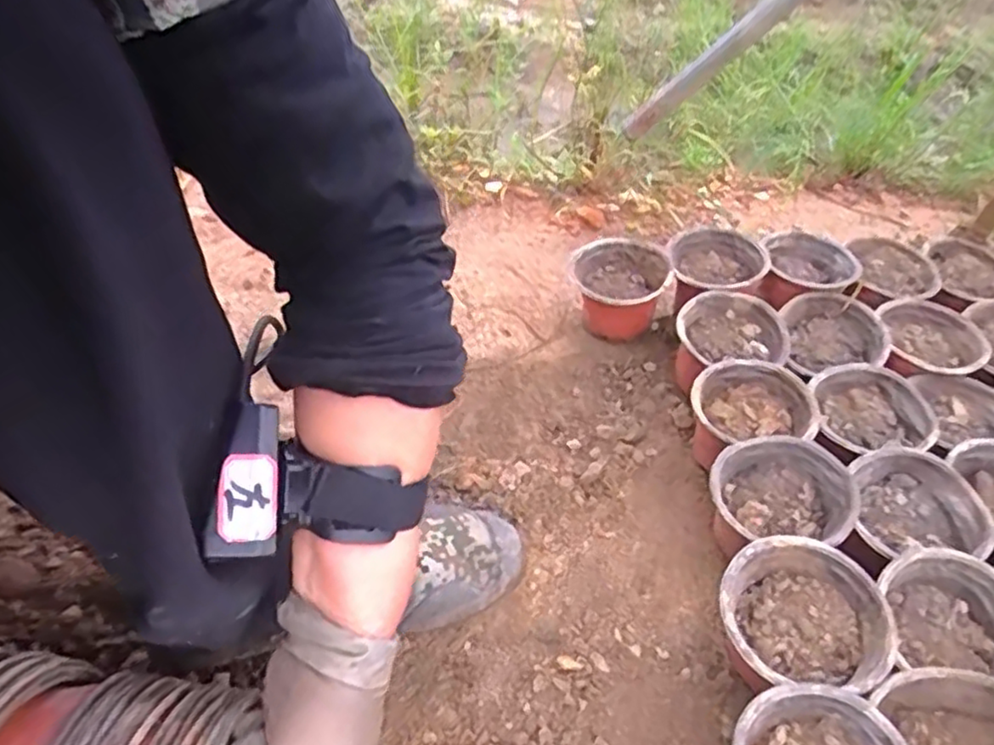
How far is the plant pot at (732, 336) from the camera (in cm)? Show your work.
Endpoints: (676, 350), (790, 350)
Physical span ≈ 10.4 cm
Span in pixels = 790 - 676 = 114 px
Focal length ≈ 660 px
Distance = focal length * physical span / span in pixels = 660 * 10.4 / 114 = 60.2 cm
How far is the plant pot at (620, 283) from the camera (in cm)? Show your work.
Endpoints: (619, 237), (619, 342)
Physical span ≈ 10.6 cm
Span in pixels = 342 - 237 = 105 px
Distance = focal length * physical span / span in pixels = 660 * 10.6 / 105 = 66.6 cm
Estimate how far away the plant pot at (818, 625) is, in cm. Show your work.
Endpoints: (720, 617), (893, 618)
Physical span ≈ 11.0 cm
Span in pixels = sqrt((893 - 720)^2 + (618 - 617)^2) = 173 px
Distance = focal length * physical span / span in pixels = 660 * 11.0 / 173 = 42.0 cm
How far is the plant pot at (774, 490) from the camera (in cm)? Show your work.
Endpoints: (709, 494), (859, 494)
Physical span ≈ 11.0 cm
Span in pixels = 859 - 709 = 150 px
Distance = focal length * physical span / span in pixels = 660 * 11.0 / 150 = 48.4 cm
